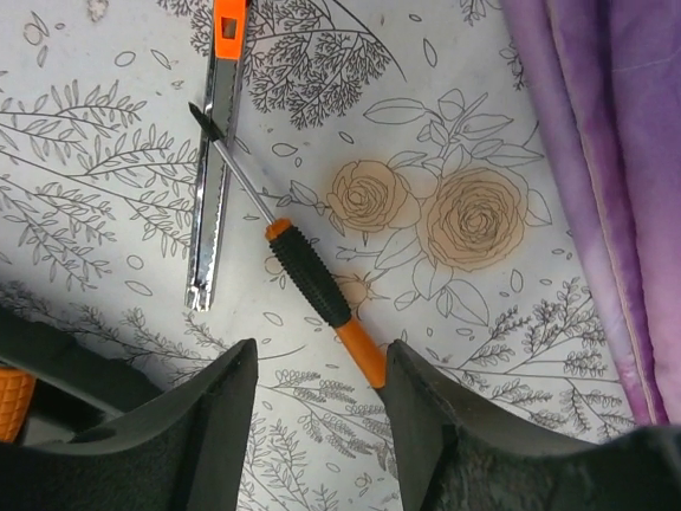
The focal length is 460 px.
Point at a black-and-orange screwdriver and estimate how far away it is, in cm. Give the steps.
Location: (300, 260)
Opposite edges: (274, 252), (301, 233)
Apparent size = sqrt((301 - 274)^2 + (252 - 233)^2) = 33 px
True size: about 1.2 cm
Distance from the camera = focal length * true size / apparent size = 460 * 1.2 / 33 = 16.7 cm
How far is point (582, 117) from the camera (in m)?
0.142
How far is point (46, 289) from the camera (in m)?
0.188
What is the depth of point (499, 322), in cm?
18.6
